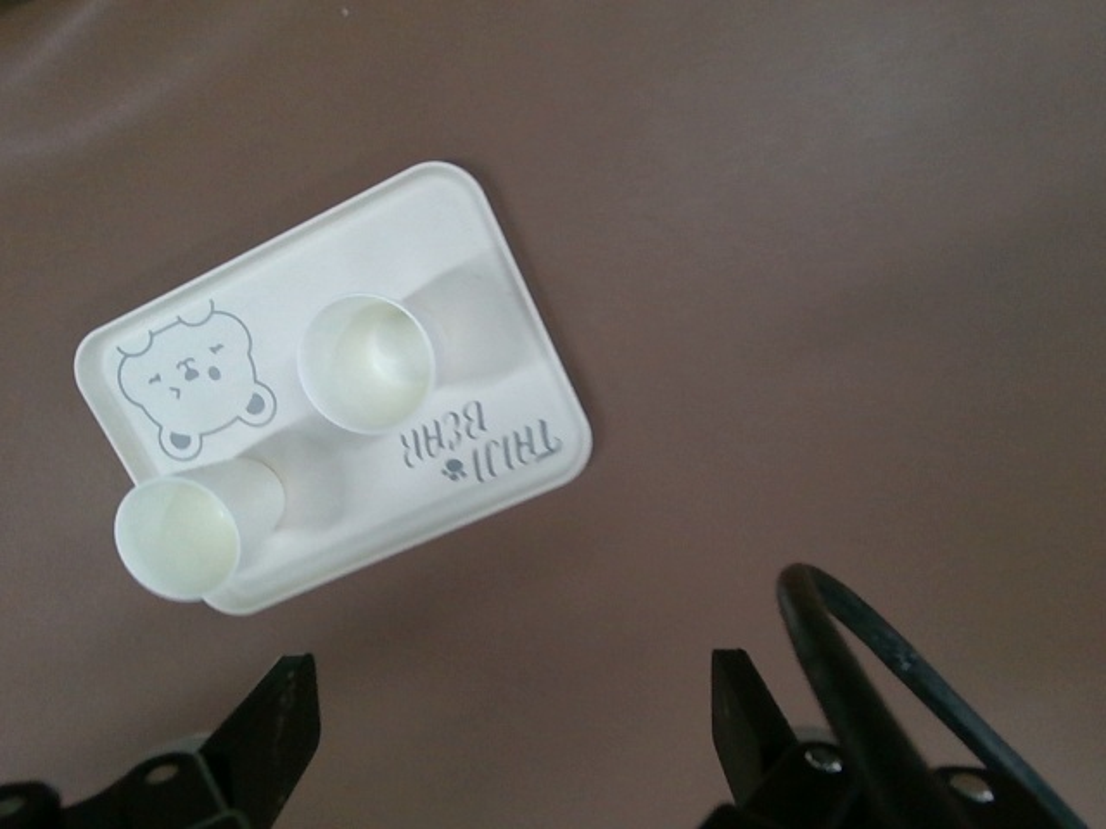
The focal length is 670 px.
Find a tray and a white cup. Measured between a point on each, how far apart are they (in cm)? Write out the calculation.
Tray: at (502, 436), depth ≈ 44.3 cm
White cup: at (185, 525), depth ≈ 39.8 cm
Offset across the image ≈ 19.3 cm
Depth offset = 44.3 - 39.8 = 4.5 cm
Total distance = sqrt(offset across the image^2 + depth offset^2) = sqrt(19.3^2 + 4.5^2) = 19.8 cm
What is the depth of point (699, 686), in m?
0.471
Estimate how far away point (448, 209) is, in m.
0.417
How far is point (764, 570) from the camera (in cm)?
45.1
